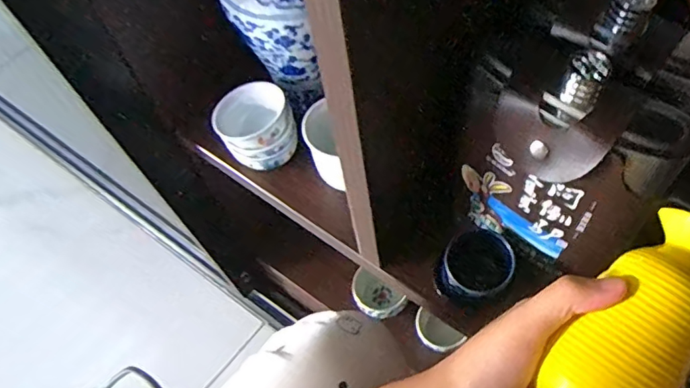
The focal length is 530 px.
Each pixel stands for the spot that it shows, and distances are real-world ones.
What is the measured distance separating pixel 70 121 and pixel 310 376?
45.50 inches

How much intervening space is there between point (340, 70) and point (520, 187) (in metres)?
0.162

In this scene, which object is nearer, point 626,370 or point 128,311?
point 626,370

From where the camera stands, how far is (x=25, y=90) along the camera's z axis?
1230 millimetres

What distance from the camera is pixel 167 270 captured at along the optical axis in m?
1.185

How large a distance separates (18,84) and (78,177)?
0.237m

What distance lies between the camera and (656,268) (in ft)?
0.769

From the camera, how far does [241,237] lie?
792 mm

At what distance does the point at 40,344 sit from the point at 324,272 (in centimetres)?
61.1

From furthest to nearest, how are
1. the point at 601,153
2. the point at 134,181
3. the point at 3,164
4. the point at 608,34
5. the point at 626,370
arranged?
the point at 134,181 > the point at 3,164 > the point at 608,34 > the point at 601,153 > the point at 626,370

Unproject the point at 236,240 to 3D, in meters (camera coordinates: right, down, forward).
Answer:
(-0.147, 0.069, 0.791)

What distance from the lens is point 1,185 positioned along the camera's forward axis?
3.645 feet

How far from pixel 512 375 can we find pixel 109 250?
105.9cm

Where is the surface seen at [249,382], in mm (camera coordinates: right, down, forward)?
(-61, 127, 361)

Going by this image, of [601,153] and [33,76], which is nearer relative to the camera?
[601,153]

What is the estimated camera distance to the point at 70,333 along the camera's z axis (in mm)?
1113

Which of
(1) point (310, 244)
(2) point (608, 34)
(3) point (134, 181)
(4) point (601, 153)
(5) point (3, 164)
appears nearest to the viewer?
(4) point (601, 153)

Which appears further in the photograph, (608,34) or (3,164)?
(3,164)

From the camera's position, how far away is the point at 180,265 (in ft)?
3.913

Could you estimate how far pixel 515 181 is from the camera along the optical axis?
1.178ft

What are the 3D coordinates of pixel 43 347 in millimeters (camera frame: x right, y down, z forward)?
(-556, 296, 1101)

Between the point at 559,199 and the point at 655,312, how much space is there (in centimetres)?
12.8

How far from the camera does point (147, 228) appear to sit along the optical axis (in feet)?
3.918
